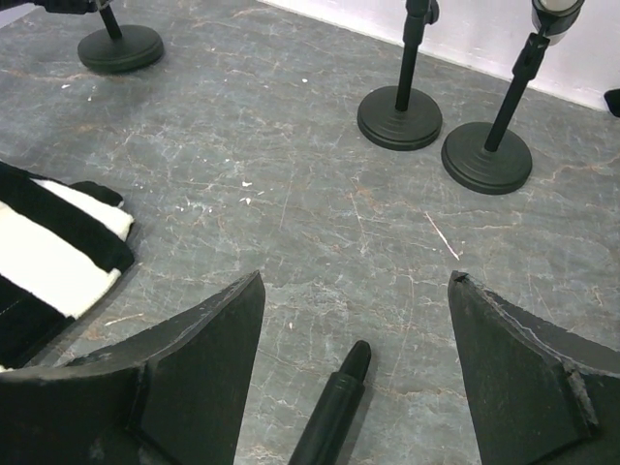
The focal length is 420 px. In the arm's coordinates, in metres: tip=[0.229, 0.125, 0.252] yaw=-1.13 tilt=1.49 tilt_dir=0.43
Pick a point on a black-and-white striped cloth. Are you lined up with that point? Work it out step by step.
Black-and-white striped cloth: at (41, 252)
Where the gripper would land if lowered straight down: (344, 410)
Error right in the image ≈ -0.285 m
Error up in the image ≈ 0.134 m
Image right, in the arm's axes = (cos(yaw), sin(yaw)) = (cos(-1.13), sin(-1.13)) = (0.427, -0.904)
Image up, in the arm's axes = (-sin(yaw), cos(yaw)) = (0.904, 0.427)
Move = error right * image right + error up * image up = -0.285 * (0.427, -0.904) + 0.134 * (0.904, 0.427) = (-0.001, 0.315) m
Goal = tip + move = (0.229, 0.125) + (-0.001, 0.315) = (0.228, 0.440) m
Distance to move = sqrt((-0.001)^2 + 0.315^2) = 0.315 m
Lined up (within 0.02 m)? 0.315 >= 0.02, so no
